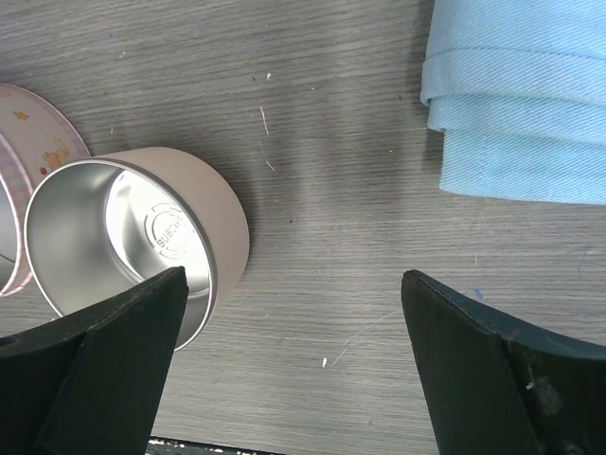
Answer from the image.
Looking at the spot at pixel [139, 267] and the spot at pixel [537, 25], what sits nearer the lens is the spot at pixel [537, 25].
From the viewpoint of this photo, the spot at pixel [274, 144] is 22.3 centimeters away.
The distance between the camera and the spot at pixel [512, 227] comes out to 20.9 centimeters.
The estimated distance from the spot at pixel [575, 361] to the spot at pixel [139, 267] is 26.2 centimeters.
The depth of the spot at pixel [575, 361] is 5.6 centimeters.
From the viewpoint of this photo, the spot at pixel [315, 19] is 19.6 centimeters away.
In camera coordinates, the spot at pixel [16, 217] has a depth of 20.1 centimeters.
